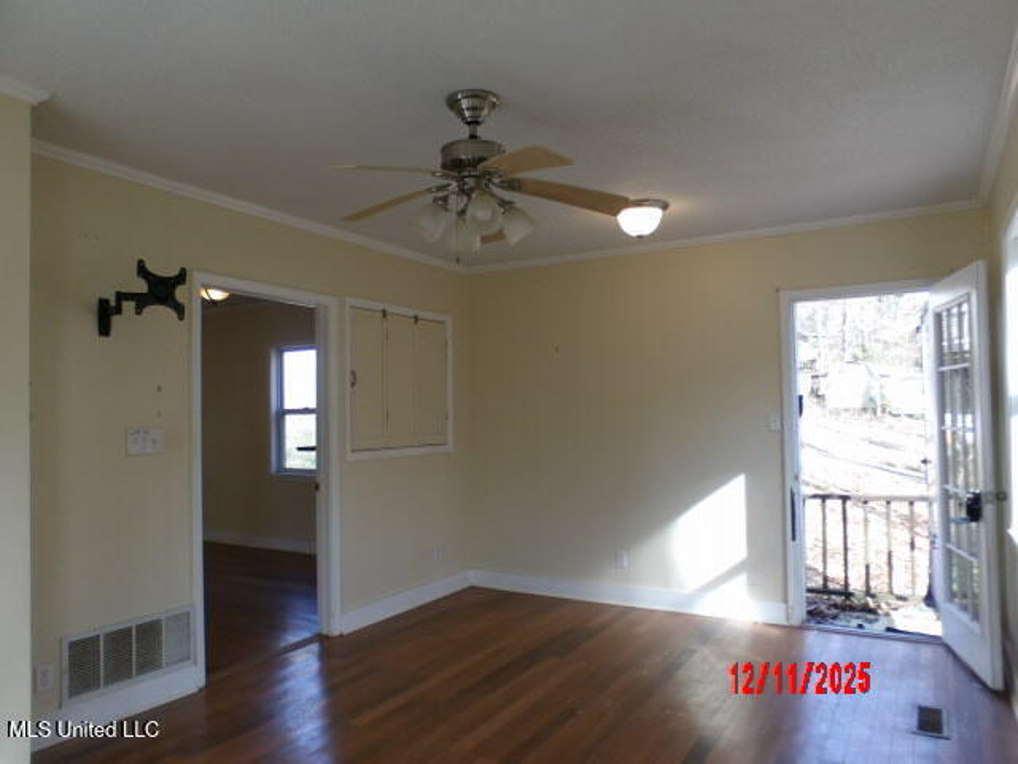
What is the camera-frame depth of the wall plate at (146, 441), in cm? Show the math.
Edges: (125, 441), (163, 441)
Actual span parallel to the image plane ≈ 18.1 cm
Apparent span = 163 − 125 = 38 px
Focal length ≈ 710 px
Distance from the camera = focal length × actual span / apparent span = 710 × 18.1 / 38 = 338.2 cm
